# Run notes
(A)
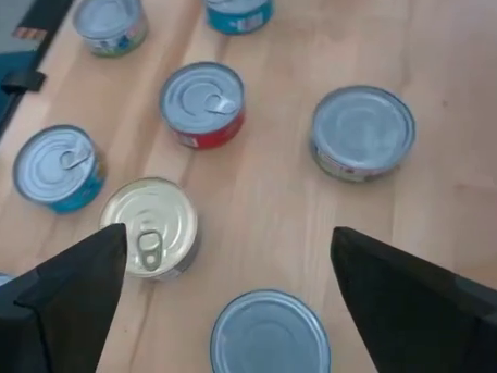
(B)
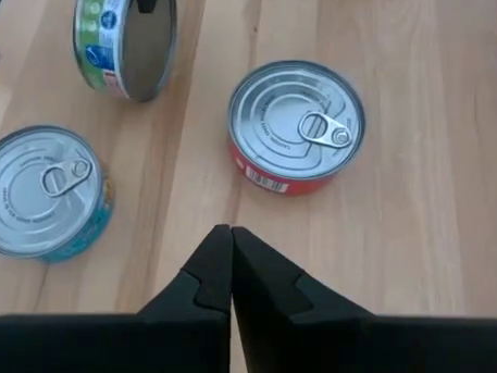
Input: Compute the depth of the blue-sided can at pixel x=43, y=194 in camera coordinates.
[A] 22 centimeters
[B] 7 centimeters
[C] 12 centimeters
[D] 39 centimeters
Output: [A] 22 centimeters
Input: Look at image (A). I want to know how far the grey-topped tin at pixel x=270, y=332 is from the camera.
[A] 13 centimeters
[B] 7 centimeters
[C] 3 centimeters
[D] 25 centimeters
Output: [D] 25 centimeters
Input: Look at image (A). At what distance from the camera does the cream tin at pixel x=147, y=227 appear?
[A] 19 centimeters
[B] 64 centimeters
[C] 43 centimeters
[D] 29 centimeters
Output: [D] 29 centimeters
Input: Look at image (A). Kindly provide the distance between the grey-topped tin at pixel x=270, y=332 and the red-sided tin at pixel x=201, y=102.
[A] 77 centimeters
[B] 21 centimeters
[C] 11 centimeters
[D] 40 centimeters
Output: [B] 21 centimeters
